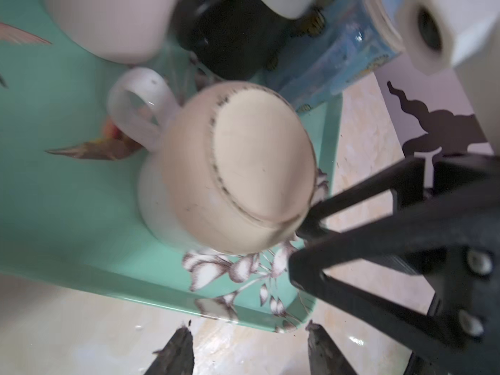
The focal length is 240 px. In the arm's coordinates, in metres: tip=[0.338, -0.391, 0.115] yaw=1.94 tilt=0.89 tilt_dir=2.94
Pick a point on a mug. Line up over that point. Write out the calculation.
Mug: at (228, 174)
Going straight down, the gripper lands at: (177, 313)
Error right in the image: about -0.010 m, ignoring height (the point only appears right of the landing spot because of the viewpoint)
Error up in the image: about 0.064 m
Image right, in the arm's axes = (cos(yaw), sin(yaw)) = (cos(1.94), sin(1.94)) = (-0.361, 0.933)
Image up, in the arm's axes = (-sin(yaw), cos(yaw)) = (-0.933, -0.361)
Move = error right * image right + error up * image up = -0.010 * (-0.361, 0.933) + 0.064 * (-0.933, -0.361) = (-0.056, -0.032) m
Target = tip + move = (0.338, -0.391) + (-0.056, -0.032) = (0.282, -0.423) m
Distance to move = sqrt((-0.056)^2 + (-0.032)^2) = 0.064 m
Lined up before moving (within 0.02 m)? 0.064 >= 0.02, so no
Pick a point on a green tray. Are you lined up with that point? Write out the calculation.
Green tray: at (6, 207)
Going straight down, the gripper lands at: (177, 313)
Error right in the image: about -0.094 m
Error up in the image: about 0.058 m
Image right, in the arm's axes = (cos(yaw), sin(yaw)) = (cos(1.94), sin(1.94)) = (-0.361, 0.933)
Image up, in the arm's axes = (-sin(yaw), cos(yaw)) = (-0.933, -0.361)
Move = error right * image right + error up * image up = -0.094 * (-0.361, 0.933) + 0.058 * (-0.933, -0.361) = (-0.020, -0.109) m
Target = tip + move = (0.338, -0.391) + (-0.020, -0.109) = (0.318, -0.500) m
Distance to move = sqrt((-0.020)^2 + (-0.109)^2) = 0.111 m
Lined up (within 0.02 m)? 0.111 >= 0.02, so no
